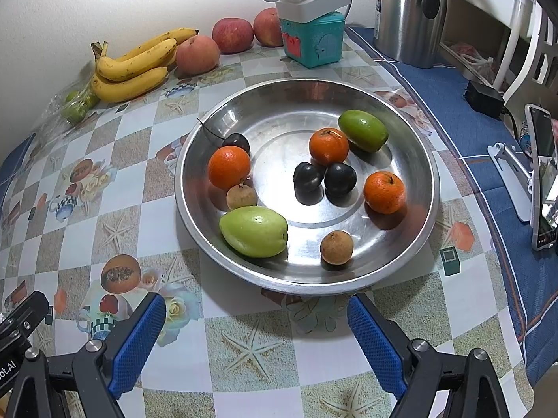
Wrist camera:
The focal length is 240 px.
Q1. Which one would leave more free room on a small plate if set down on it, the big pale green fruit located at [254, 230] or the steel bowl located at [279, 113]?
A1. The big pale green fruit

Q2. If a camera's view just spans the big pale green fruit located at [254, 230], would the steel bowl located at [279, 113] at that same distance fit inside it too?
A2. No

